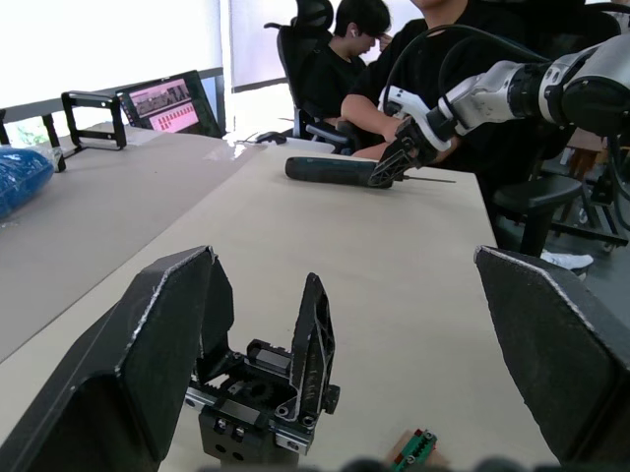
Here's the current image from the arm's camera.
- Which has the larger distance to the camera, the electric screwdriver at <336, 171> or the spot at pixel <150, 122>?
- The spot at pixel <150, 122>
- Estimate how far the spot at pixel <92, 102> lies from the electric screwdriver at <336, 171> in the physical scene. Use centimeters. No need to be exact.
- 44 cm
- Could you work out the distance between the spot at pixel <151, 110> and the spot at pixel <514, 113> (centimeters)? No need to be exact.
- 83 cm
